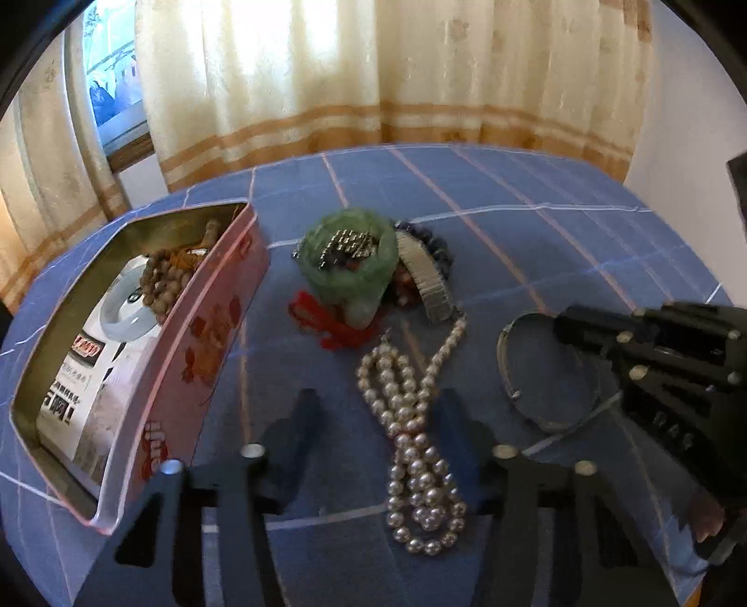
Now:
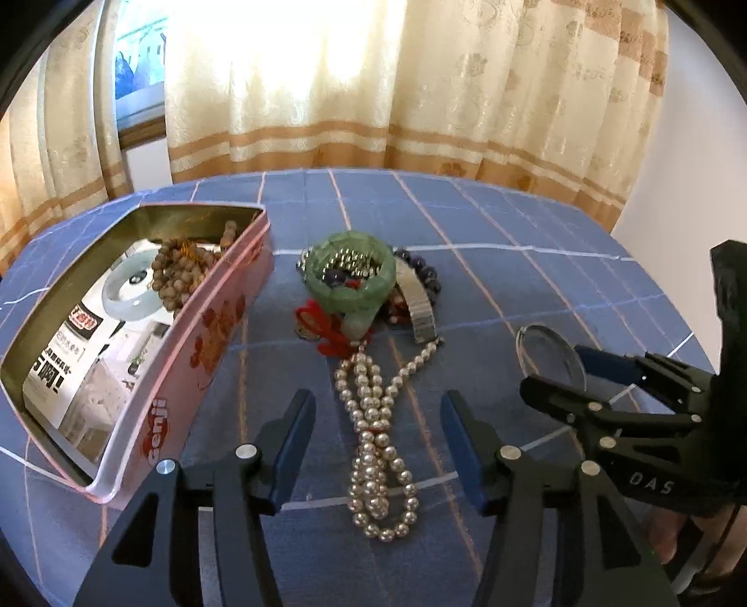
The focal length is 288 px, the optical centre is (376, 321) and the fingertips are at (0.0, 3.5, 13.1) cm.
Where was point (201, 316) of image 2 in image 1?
[188, 326]
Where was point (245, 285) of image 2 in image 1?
[237, 285]
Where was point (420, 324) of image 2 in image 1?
[432, 302]
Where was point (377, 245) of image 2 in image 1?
[375, 221]
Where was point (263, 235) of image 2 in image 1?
[250, 229]
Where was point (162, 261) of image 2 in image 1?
[150, 275]
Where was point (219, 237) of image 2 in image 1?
[203, 240]
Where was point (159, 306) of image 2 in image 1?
[155, 321]
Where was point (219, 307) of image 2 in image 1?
[208, 314]
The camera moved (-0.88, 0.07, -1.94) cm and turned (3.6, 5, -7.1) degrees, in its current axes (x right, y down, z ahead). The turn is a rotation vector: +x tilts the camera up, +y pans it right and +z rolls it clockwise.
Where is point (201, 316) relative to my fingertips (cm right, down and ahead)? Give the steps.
In image 1: (188, 326)
Lens distortion: too large to triangulate
Depth by eye ≈ 12.1 cm
Right of the camera ≈ -8.4 cm
Down from the camera ≈ -0.3 cm
Offset = (right, down, depth) − fingertips = (-8.4, -0.3, 12.1) − (0.0, 3.5, 13.1) = (-8.4, -3.8, -1.0) cm
Is that point where the fingertips would close? no
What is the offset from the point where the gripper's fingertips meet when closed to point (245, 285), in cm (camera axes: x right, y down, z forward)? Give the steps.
In image 1: (237, 285)
Lens distortion: small
Without the rotation = (237, 285) rotated by (-3.6, -5, 7.1) degrees = (211, 283)
Parallax in x = 211 − 245 = -34 px
Pixels from centre = 211 − 376 = -165 px
Depth = (focal length × move right − pixels from centre × move ahead) ÷ parallax = (288 × (-0.88) − (-165) × (-1.94)) ÷ (-34) = (-253.44 − 320.1) ÷ (-34) = -573.54 ÷ (-34) = 16.9 cm
Right of the camera ≈ -8.3 cm
Down from the camera ≈ -2.4 cm
Offset = (right, down, depth) − fingertips = (-8.3, -2.4, 16.9) − (0.0, 3.5, 13.1) = (-8.3, -5.9, 3.8) cm
Is that point where the fingertips would close? no
